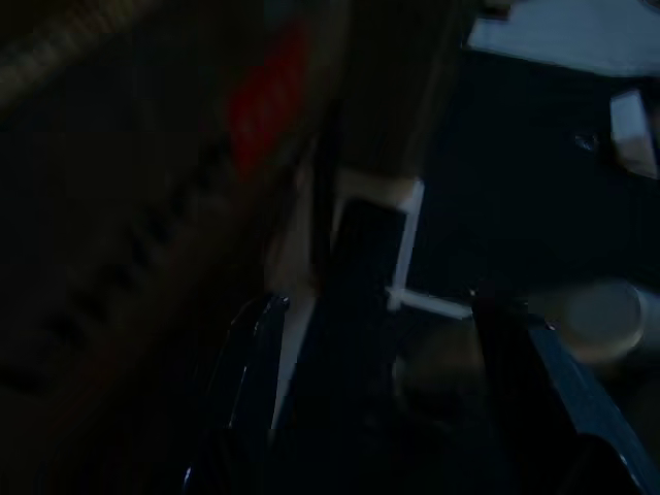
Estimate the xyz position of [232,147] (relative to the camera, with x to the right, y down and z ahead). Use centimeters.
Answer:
(-7.1, -6.9, 28.9)

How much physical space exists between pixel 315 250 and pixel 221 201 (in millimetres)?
627

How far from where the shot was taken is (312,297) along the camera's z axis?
1058 millimetres

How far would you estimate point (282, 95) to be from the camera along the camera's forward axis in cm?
34.0

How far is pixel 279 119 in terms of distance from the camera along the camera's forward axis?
35.2cm

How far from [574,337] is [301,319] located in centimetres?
70.3

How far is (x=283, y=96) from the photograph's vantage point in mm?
343

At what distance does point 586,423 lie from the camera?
0.065 m

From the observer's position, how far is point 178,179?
243 mm

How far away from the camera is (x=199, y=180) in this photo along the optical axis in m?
0.264

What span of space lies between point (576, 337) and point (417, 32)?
0.698 metres

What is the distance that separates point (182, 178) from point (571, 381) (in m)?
0.227

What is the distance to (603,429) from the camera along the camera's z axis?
6.3 cm

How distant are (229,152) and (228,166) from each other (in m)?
0.010

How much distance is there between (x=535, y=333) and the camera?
0.081 m

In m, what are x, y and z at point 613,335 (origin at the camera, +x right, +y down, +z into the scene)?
(0.249, 0.079, 0.376)

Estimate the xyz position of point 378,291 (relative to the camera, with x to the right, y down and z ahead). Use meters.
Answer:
(0.112, 0.113, 1.083)
